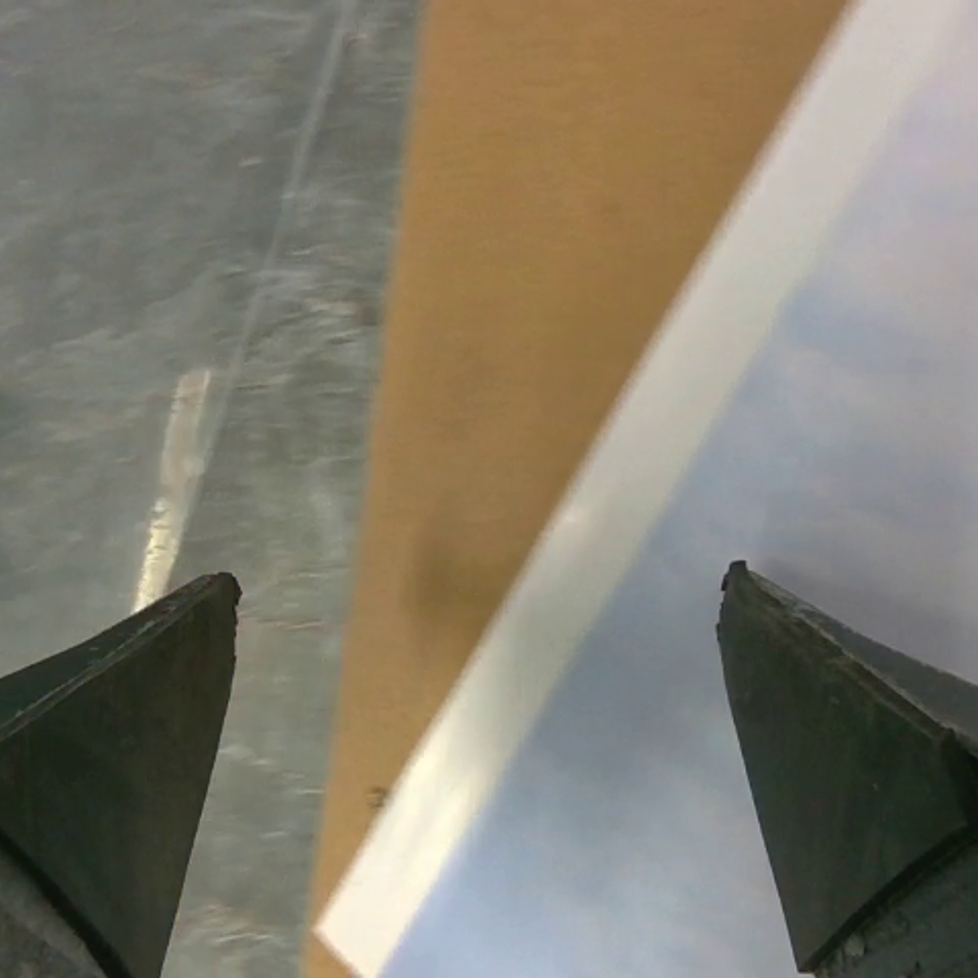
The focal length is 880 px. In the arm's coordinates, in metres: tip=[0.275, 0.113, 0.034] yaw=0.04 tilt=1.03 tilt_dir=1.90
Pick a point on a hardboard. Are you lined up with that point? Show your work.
Hardboard: at (593, 111)
Going straight down, the gripper lands at: (526, 587)
Gap right in the picture: about 0.016 m
Gap up in the picture: about 0.090 m
Picture right, in the arm's axes = (cos(yaw), sin(yaw)) = (cos(0.04), sin(0.04)) = (0.999, 0.040)
Picture up, in the arm's axes = (-sin(yaw), cos(yaw)) = (-0.040, 0.999)
Move = gap right * picture right + gap up * picture up = 0.016 * (0.999, 0.040) + 0.090 * (-0.040, 0.999) = (0.012, 0.091) m
Target = tip + move = (0.275, 0.113) + (0.012, 0.091) = (0.287, 0.204) m
Length of the move = sqrt(0.012^2 + 0.091^2) = 0.092 m
Lined up (within 0.02 m)? 0.092 >= 0.02, so no
